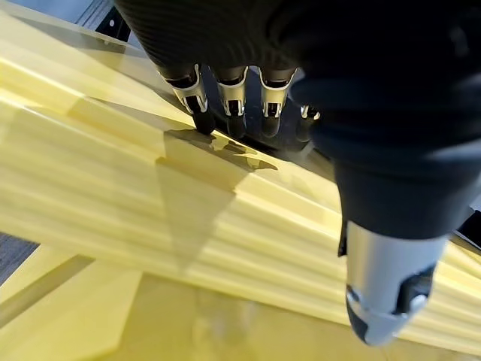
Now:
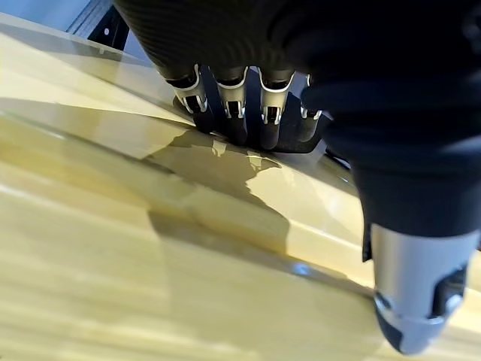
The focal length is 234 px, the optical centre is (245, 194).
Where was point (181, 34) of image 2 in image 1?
on the gripper
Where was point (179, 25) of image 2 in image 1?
on the gripper
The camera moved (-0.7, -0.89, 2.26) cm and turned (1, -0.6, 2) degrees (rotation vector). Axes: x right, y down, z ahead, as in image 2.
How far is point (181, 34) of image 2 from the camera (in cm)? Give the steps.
Same point in image 1: it moves with the camera, so can't triangulate
Depth by eye ≈ 6.8 cm
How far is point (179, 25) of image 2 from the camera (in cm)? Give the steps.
Same point in image 1: it moves with the camera, so can't triangulate
Depth by eye ≈ 6.5 cm
